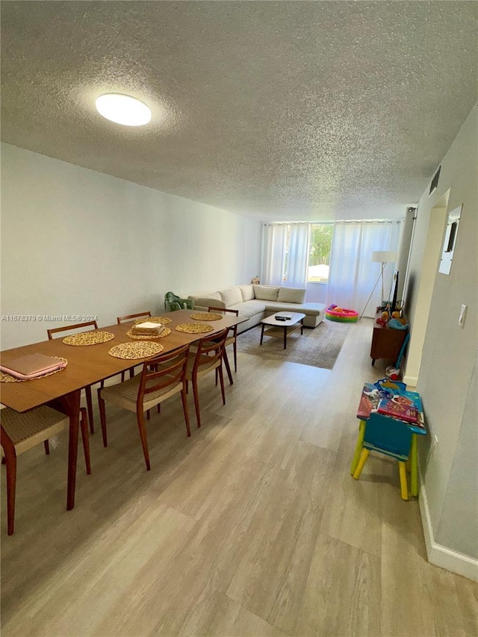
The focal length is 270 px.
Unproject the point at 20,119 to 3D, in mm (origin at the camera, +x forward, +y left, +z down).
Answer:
(2025, 1648, -1499)

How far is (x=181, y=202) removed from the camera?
461 centimetres

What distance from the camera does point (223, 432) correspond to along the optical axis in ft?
7.44

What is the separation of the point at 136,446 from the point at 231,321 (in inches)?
59.9

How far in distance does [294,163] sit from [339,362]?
8.62 ft

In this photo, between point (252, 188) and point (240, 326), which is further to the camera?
point (240, 326)

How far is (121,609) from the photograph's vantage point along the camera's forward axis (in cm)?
111

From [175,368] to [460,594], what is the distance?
1829mm

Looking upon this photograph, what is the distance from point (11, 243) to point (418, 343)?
14.3ft

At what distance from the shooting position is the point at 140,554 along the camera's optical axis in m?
1.33

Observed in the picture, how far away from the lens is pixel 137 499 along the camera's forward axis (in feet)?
5.31

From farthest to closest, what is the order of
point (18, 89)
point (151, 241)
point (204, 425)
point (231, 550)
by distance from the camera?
point (151, 241), point (204, 425), point (18, 89), point (231, 550)

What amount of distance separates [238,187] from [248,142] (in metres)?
1.57

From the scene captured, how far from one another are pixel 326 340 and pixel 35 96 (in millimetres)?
4613

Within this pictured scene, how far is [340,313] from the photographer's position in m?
6.14

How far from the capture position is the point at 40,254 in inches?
112

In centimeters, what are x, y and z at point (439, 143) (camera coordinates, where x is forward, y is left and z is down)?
(209, -156, -137)

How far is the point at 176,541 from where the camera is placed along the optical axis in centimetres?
139

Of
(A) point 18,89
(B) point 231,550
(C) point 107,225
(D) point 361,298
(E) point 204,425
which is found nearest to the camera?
(B) point 231,550

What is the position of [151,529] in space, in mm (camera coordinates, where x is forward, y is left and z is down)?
(1448, 469, 1140)

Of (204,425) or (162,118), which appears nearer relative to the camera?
(162,118)

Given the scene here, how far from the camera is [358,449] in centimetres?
181

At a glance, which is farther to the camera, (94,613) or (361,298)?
(361,298)
